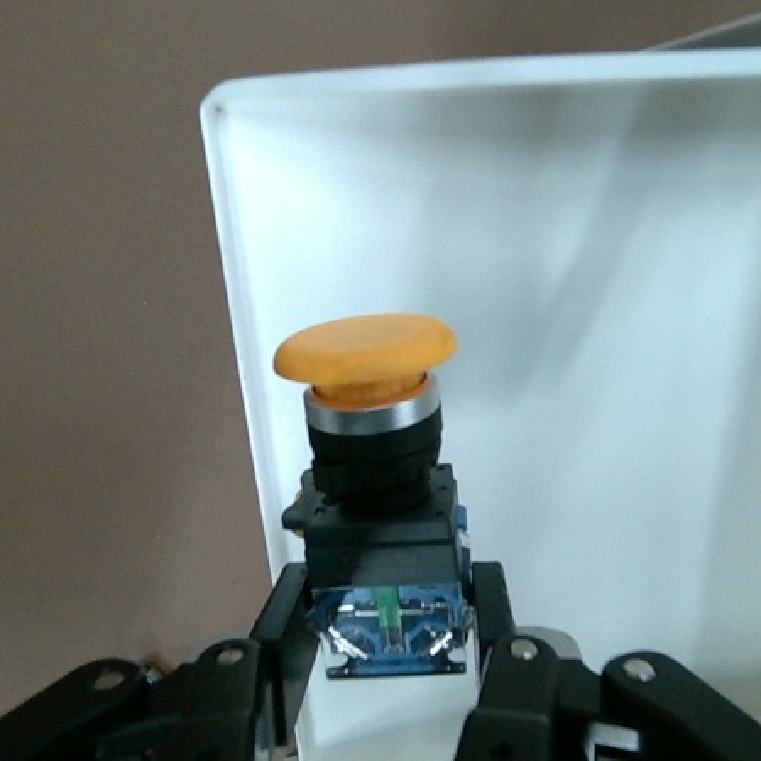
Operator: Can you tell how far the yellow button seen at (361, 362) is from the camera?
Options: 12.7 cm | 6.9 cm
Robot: 12.7 cm
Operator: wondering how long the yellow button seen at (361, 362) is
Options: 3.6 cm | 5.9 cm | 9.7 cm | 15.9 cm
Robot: 3.6 cm
